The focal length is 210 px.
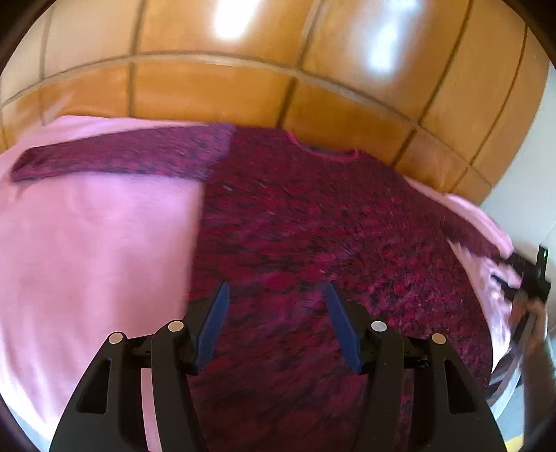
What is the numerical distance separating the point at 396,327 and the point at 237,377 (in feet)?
0.476

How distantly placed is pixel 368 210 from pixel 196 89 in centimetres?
44.2

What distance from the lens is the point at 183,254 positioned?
174 millimetres

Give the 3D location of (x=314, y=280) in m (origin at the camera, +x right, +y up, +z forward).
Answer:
(0.030, -0.043, 0.177)

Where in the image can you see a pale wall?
(535, 174)

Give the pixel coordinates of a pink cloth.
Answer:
(90, 250)

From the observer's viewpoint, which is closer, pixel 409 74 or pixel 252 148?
pixel 252 148

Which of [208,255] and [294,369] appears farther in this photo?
[208,255]

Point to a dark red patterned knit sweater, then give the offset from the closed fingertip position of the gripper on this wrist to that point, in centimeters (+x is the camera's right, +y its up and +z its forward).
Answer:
(313, 236), offset (3.3, 2.8, 8.0)

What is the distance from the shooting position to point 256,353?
0.414 feet

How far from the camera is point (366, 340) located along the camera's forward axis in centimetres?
7.1

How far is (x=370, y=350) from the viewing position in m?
0.066

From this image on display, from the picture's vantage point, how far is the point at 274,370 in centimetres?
12.1

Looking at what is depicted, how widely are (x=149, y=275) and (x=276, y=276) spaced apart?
0.107 metres

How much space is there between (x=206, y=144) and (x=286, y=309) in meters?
0.246

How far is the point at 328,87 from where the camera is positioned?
417 millimetres

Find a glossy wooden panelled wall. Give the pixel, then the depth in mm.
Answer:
(278, 70), 380 mm

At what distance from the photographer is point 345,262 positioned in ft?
0.649

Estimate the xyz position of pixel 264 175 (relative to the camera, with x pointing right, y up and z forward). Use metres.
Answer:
(-0.020, 0.069, 0.264)

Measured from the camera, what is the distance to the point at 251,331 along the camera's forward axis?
137 mm
